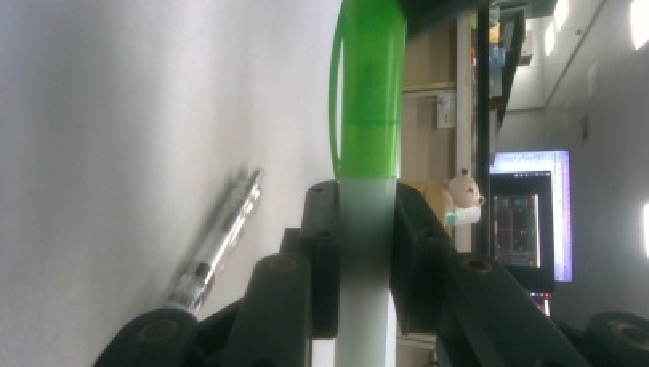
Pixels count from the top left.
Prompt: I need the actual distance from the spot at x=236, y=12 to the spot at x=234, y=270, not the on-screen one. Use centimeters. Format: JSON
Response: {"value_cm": 11.6}

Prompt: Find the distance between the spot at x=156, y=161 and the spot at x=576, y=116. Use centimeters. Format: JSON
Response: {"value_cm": 429.3}

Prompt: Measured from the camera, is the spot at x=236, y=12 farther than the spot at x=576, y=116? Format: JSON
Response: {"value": false}

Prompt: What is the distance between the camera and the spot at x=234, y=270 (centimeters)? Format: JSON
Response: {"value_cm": 15.7}

